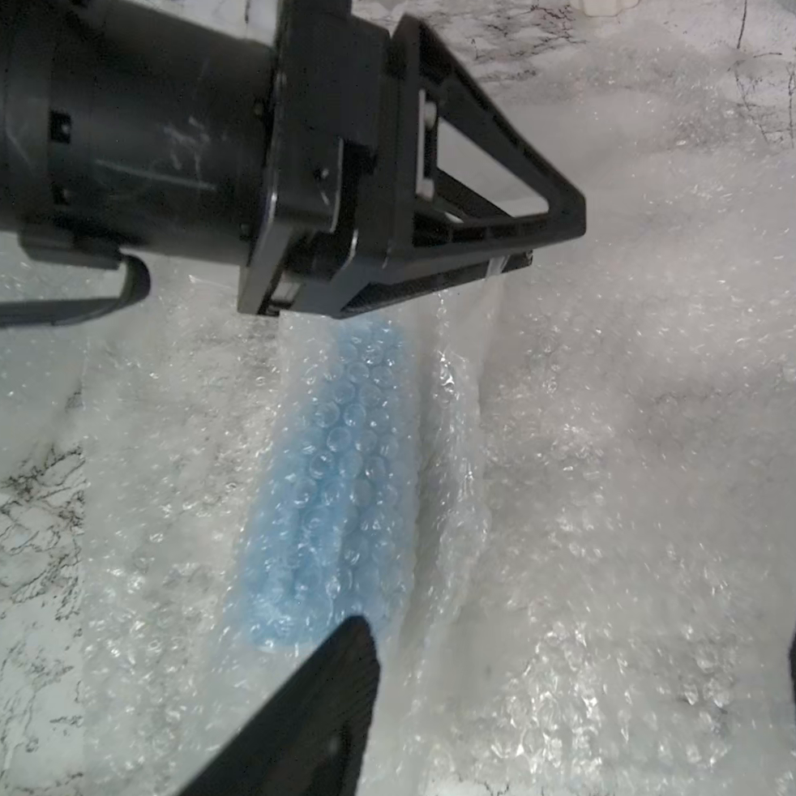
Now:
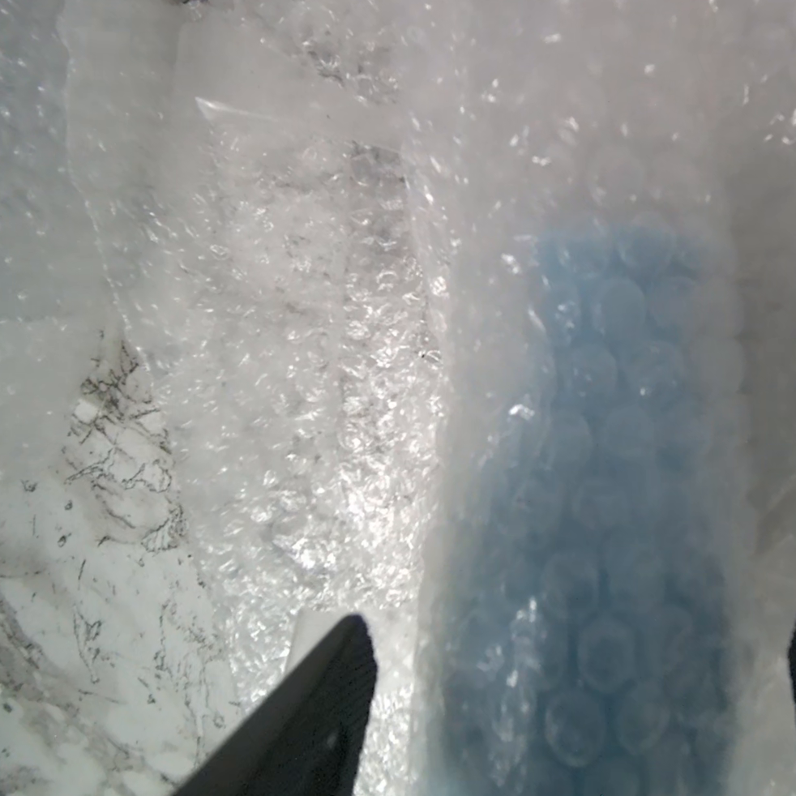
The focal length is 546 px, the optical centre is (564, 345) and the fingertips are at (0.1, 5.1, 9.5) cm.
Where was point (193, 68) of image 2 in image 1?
[166, 285]
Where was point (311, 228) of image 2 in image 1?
[218, 362]
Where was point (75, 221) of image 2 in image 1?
[72, 349]
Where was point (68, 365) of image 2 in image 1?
[11, 452]
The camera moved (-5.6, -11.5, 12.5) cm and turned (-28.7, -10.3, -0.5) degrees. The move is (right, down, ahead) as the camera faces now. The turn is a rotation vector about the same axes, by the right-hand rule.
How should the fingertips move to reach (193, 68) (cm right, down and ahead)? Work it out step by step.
Same point in image 1: (166, 285)
Lens distortion: small, but non-square pixels can throw off triangulation
Estimated depth ≈ 19.8 cm
Right of the camera ≈ -13.5 cm
Down from the camera ≈ -9.4 cm
Offset = (right, down, depth) - fingertips = (-13.5, -9.4, 19.8) - (0.1, 5.1, 9.5) = (-13.6, -14.5, 10.3) cm
Is that point where the fingertips would close? no
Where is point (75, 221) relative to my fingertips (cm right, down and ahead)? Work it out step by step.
Same point in image 1: (72, 349)
Lens distortion: small
Corrected for the turn = (72, 349) rotated by (28.7, 10.3, 0.5) degrees = (181, 67)
Parallax in y = 67 - 221 = -154 px
Pixels from centre = 67 - 345 = -278 px
Depth = (focal length × move down - pixels from centre × move ahead) / parallax = (546 × (-11.5) - (-278) × 12.5) / (-154) = (-6279 - (-3475)) / (-154) = -2804 / (-154) = 18.2 cm
Right of the camera ≈ -16.3 cm
Down from the camera ≈ -3.8 cm
Offset = (right, down, depth) - fingertips = (-16.3, -3.8, 18.2) - (0.1, 5.1, 9.5) = (-16.4, -8.9, 8.7) cm
Is that point where the fingertips would close? no
